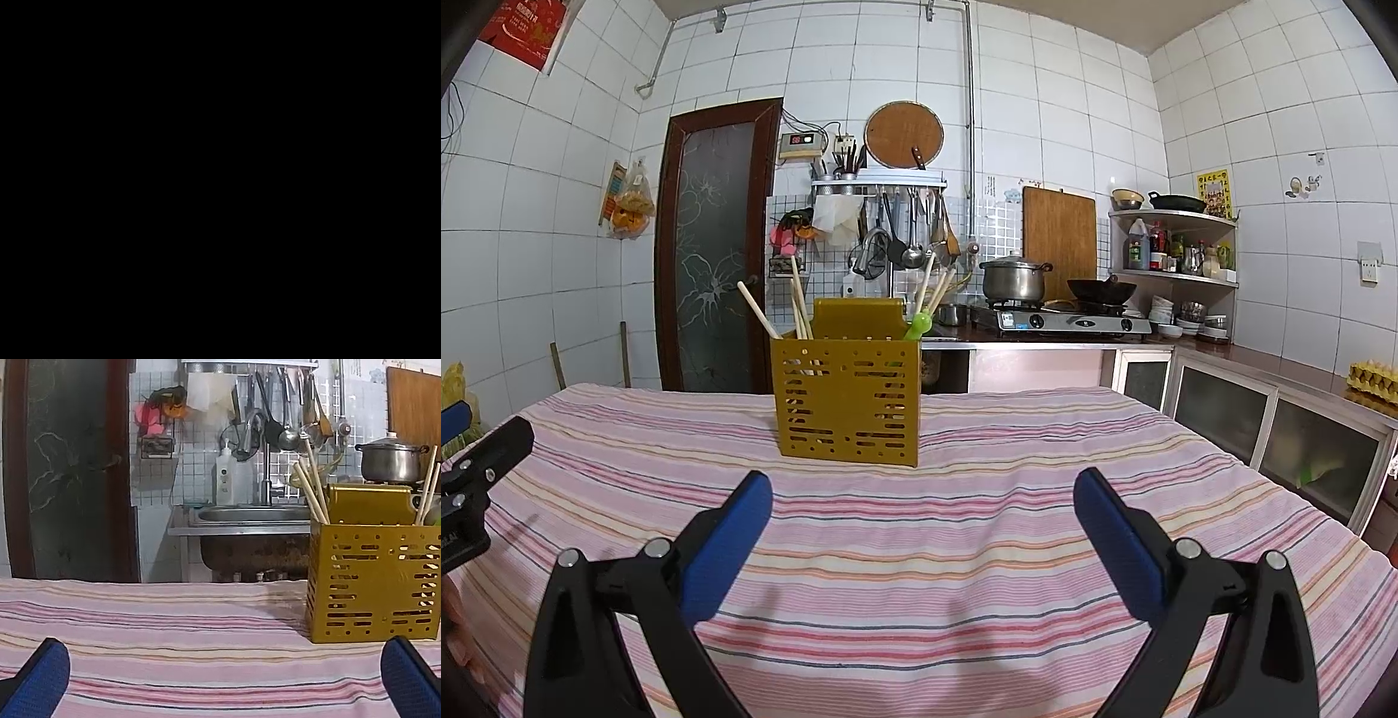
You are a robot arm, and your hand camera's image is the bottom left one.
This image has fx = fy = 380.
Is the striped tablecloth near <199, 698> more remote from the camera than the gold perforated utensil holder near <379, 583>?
No

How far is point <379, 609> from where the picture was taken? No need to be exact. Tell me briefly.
The camera sees point <379, 609> at a depth of 38 centimeters.

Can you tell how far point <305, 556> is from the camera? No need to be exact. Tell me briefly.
In camera coordinates, point <305, 556> has a depth of 124 centimeters.

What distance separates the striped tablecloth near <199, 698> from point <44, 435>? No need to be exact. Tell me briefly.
The real-world distance between the striped tablecloth near <199, 698> and point <44, 435> is approximately 163 centimeters.

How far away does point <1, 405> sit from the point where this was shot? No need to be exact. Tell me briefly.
Point <1, 405> is at a depth of 151 centimeters.

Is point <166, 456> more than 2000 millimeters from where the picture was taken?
No

